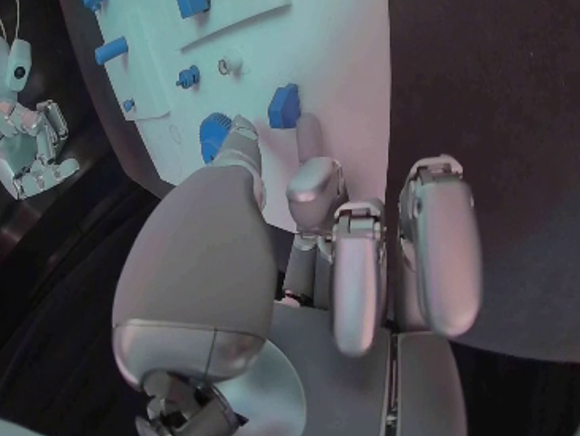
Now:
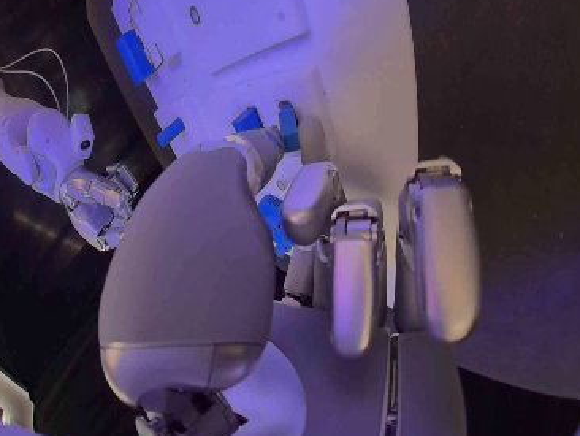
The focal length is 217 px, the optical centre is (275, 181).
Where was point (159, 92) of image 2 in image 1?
[107, 20]
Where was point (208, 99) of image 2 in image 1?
out of view
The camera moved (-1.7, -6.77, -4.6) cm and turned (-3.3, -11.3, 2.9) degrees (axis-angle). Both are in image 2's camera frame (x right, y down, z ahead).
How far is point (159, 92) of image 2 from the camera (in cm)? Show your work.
Same point in image 1: (107, 20)
Lens distortion: too large to triangulate
Depth ~ 28.0 cm
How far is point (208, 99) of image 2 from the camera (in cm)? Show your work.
Same point in image 1: out of view, so can't triangulate
Depth ~ 20.3 cm
